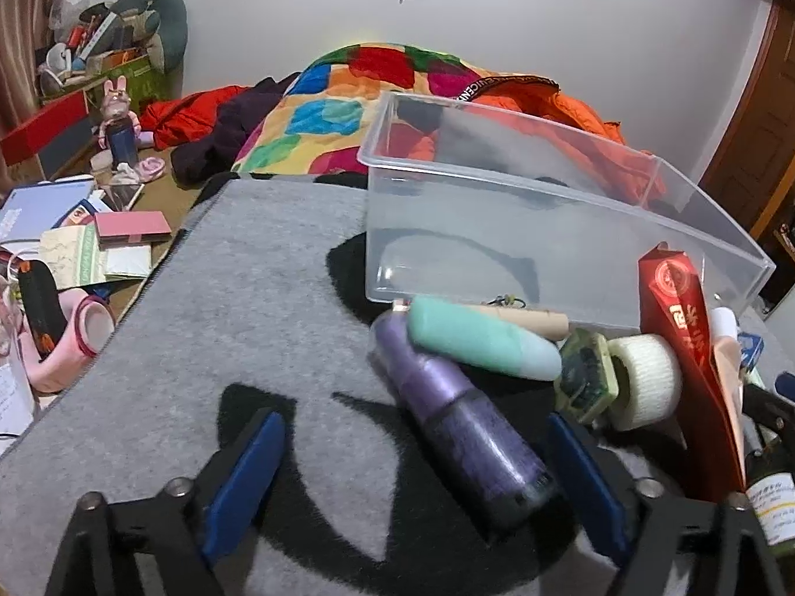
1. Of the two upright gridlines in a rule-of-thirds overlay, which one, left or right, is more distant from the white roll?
Left.
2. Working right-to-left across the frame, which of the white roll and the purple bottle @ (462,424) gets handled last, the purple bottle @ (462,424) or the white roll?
The purple bottle.
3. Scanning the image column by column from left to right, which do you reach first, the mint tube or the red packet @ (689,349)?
The mint tube.
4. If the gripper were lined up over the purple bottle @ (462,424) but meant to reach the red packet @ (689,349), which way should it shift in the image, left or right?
Right.
